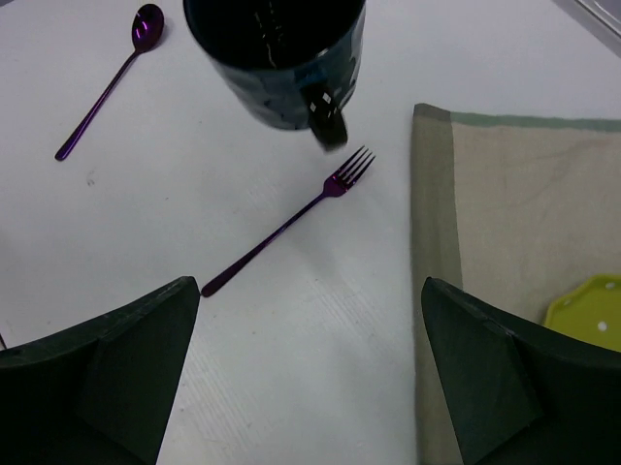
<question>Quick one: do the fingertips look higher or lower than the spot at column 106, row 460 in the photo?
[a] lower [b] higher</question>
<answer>b</answer>
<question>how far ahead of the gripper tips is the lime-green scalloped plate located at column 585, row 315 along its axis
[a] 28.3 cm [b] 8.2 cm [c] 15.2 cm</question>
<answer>b</answer>
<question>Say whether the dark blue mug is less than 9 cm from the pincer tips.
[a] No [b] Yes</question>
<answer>a</answer>
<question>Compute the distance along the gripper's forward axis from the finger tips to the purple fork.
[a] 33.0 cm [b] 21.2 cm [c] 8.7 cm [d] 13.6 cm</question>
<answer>b</answer>
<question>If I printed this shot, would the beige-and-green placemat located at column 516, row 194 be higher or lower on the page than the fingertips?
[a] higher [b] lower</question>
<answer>a</answer>
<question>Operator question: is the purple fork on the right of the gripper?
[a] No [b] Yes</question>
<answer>b</answer>
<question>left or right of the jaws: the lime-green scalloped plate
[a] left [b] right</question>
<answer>b</answer>
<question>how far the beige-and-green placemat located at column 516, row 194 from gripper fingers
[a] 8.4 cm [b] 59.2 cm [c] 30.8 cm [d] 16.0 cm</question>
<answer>c</answer>
